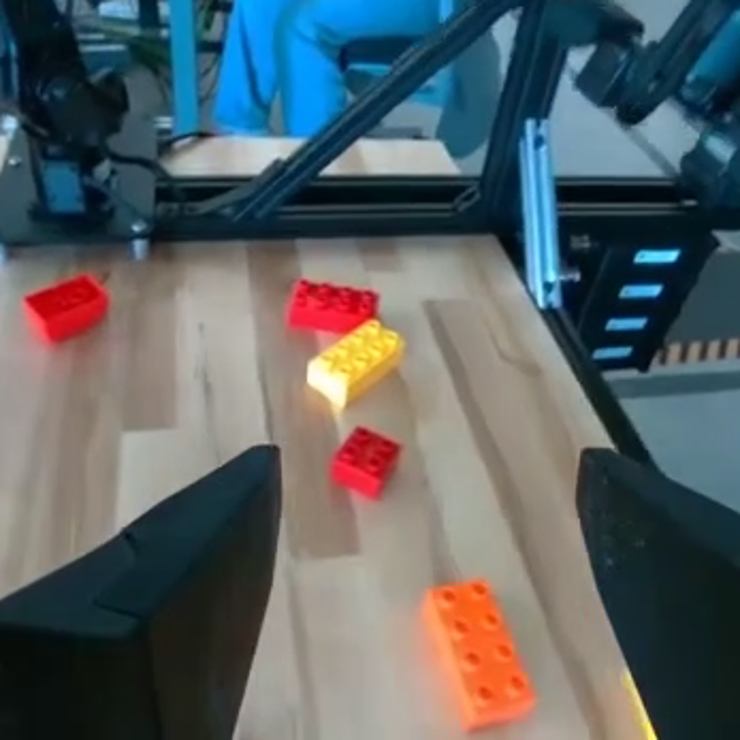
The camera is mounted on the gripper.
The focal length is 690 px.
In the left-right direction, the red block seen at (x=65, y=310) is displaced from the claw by 22.7 centimetres left.
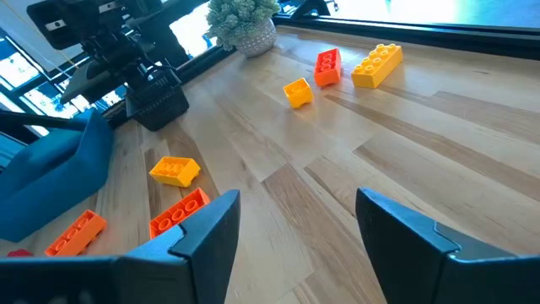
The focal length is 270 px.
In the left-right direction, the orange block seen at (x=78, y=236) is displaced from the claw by 25.4 centimetres left.
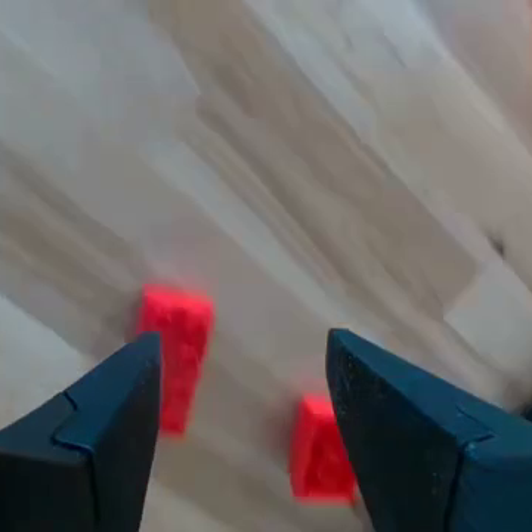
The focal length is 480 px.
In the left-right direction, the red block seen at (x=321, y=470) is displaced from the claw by 5.0 centimetres right.
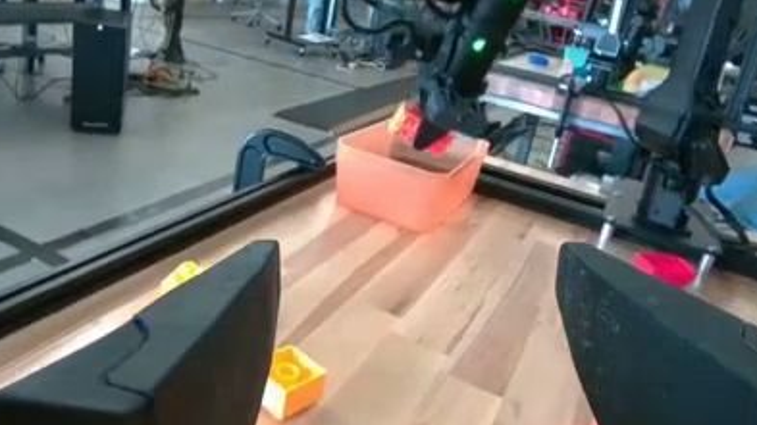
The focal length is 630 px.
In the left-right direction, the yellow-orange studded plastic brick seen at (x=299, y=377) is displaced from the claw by 5.4 centimetres left.
